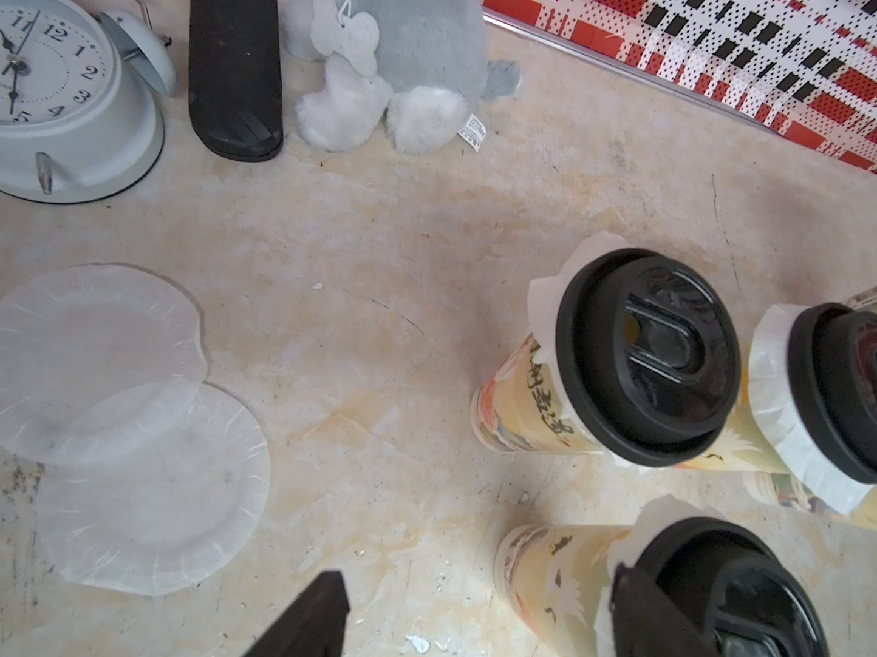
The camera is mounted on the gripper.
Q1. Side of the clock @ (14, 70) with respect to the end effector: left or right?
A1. left

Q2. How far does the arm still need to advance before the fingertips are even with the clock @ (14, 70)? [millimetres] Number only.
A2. 225

